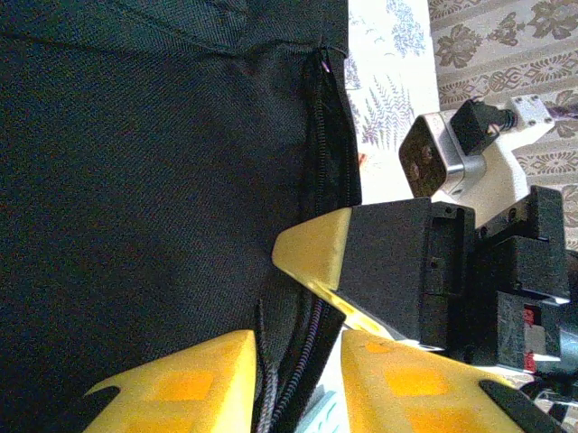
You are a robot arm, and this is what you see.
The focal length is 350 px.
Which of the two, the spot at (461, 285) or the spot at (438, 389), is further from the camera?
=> The spot at (461, 285).
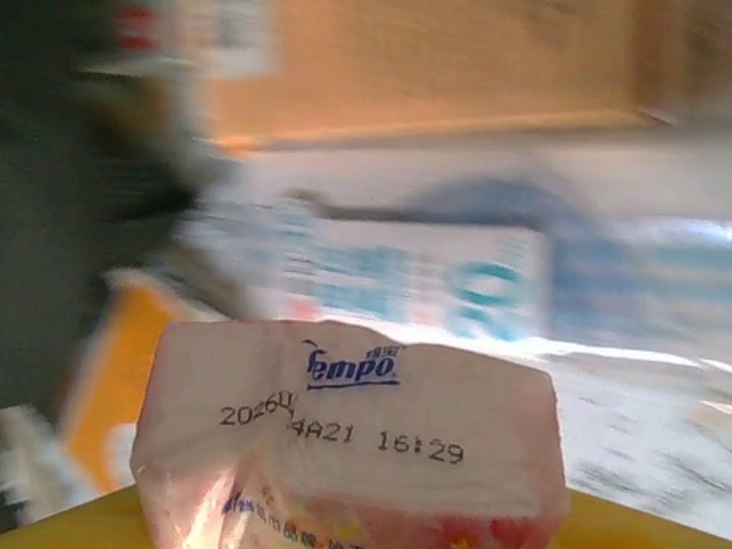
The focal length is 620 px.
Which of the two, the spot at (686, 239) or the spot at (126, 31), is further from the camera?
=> The spot at (126, 31).
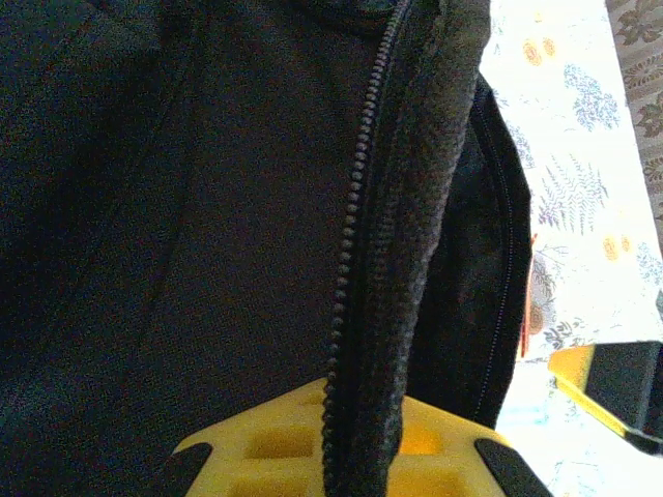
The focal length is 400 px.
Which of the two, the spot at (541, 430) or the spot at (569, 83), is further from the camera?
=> The spot at (569, 83).
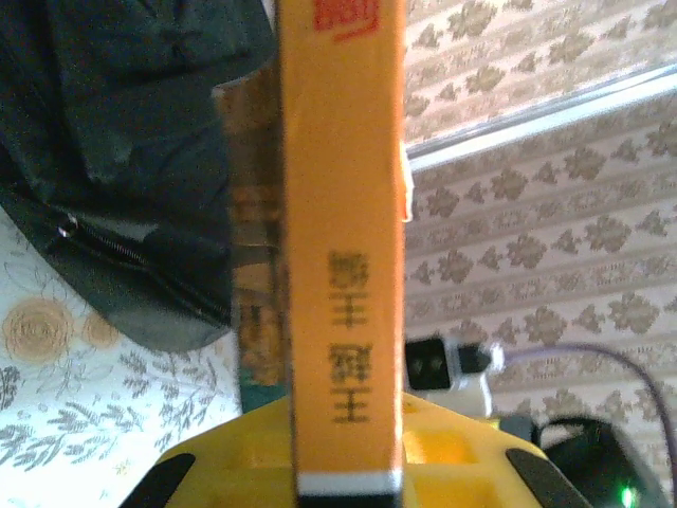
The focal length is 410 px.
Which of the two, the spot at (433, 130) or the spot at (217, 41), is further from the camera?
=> The spot at (433, 130).
